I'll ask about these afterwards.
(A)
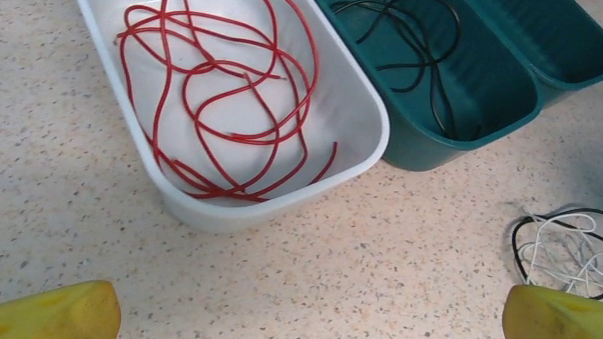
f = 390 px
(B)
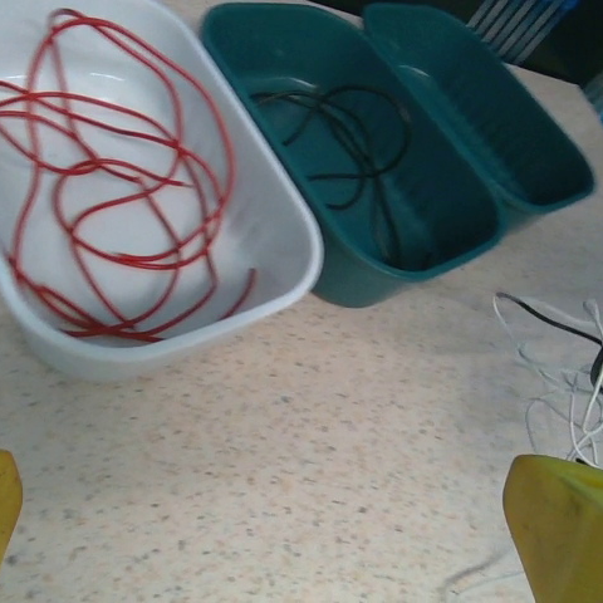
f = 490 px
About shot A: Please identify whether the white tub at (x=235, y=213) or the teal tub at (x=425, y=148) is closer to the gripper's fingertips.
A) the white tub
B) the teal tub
A
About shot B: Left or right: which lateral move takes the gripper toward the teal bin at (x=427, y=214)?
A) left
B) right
B
